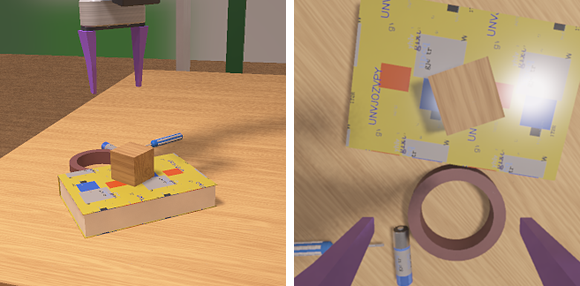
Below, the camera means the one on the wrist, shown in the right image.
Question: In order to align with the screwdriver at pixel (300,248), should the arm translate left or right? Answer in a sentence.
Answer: To reach the screwdriver at pixel (300,248), the hand has to go left.

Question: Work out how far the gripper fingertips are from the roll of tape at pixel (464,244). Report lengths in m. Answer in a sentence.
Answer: Measured at the fingertips, my distance to the roll of tape at pixel (464,244) is 0.168 metres.

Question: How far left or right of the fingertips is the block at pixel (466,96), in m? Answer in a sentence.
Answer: The lateral offset of the block at pixel (466,96) from the gripper fingertips is 0.015 metres to the right.

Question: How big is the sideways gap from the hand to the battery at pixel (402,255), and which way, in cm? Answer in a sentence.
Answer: In the left-right direction, the battery at pixel (402,255) is displaced from the claw by 4.7 centimetres to the left.

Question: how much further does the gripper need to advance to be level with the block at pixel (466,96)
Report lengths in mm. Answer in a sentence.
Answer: Moving straight along its axis, the tool tip reaches the level of the block at pixel (466,96) after 76 millimetres.

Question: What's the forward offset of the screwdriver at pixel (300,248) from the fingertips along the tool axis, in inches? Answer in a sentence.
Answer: Projected onto the approach axis, the distance from the fingertips to the screwdriver at pixel (300,248) comes to 5.4 inches.

